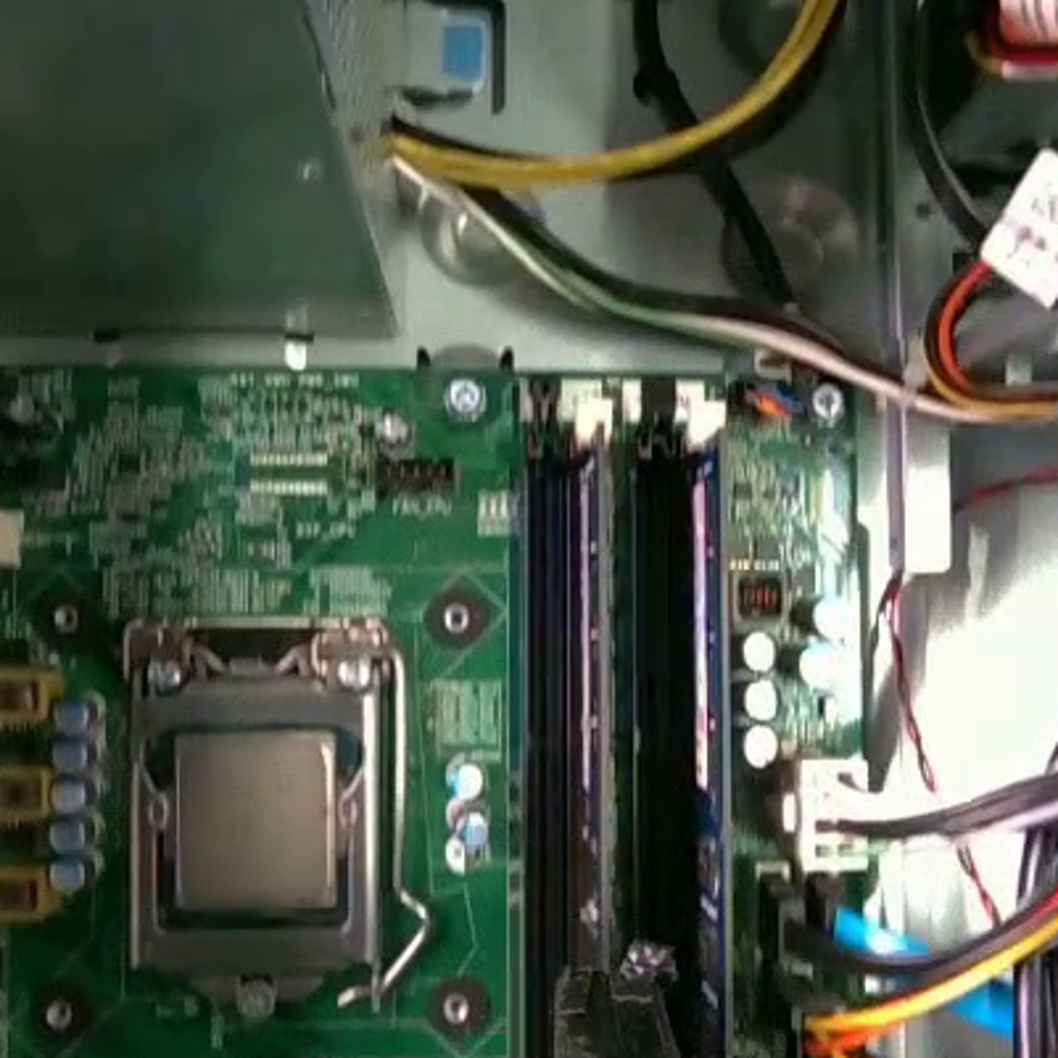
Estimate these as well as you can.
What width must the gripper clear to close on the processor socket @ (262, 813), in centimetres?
A grasp on the processor socket @ (262, 813) requires a jaw opening of about 3.0 cm.
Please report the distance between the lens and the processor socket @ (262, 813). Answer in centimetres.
Measured from the camera, the processor socket @ (262, 813) is 19.5 cm away.
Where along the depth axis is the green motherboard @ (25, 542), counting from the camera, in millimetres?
The green motherboard @ (25, 542) sits 201 mm from the camera.
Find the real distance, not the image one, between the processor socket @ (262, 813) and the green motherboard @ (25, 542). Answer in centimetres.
Measured point to point, the processor socket @ (262, 813) and the green motherboard @ (25, 542) are 7.0 cm apart.
